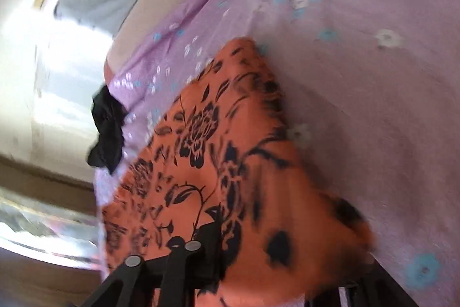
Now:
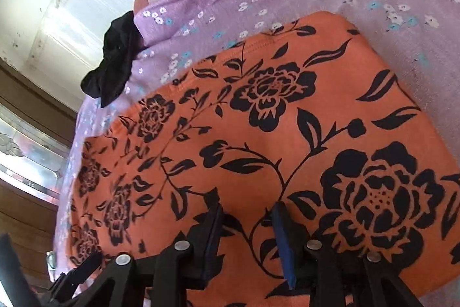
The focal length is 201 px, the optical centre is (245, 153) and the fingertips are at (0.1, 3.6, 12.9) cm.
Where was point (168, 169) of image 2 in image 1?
[153, 215]
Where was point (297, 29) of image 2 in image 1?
[214, 67]
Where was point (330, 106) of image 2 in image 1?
[224, 133]
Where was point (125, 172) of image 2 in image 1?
[134, 226]
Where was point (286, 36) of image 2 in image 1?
[207, 77]
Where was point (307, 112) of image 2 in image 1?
[214, 144]
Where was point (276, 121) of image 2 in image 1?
[202, 158]
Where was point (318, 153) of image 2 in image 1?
[221, 173]
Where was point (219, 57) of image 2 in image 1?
[168, 114]
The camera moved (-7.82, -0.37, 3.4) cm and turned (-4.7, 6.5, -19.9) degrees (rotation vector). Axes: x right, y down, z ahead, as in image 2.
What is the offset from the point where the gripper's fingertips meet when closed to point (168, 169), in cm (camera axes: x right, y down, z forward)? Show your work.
In image 1: (153, 215)
Lens distortion: too large to triangulate
Depth by eye ≈ 17.4 cm
Right of the camera ≈ -7.1 cm
Down from the camera ≈ 1.5 cm
Offset = (right, down, depth) − fingertips = (-7.1, 1.5, 17.4) − (0.1, 3.6, 12.9) = (-7.2, -2.1, 4.5) cm
If I closed now, would that point be between the fingertips? no
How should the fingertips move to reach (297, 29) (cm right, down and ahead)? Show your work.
In image 1: (214, 67)
Lens distortion: too large to triangulate
Depth by eye ≈ 17.3 cm
Right of the camera ≈ 5.4 cm
Down from the camera ≈ -12.9 cm
Offset = (right, down, depth) − fingertips = (5.4, -12.9, 17.3) − (0.1, 3.6, 12.9) = (5.3, -16.5, 4.4) cm
If I closed now, would that point be between the fingertips? no
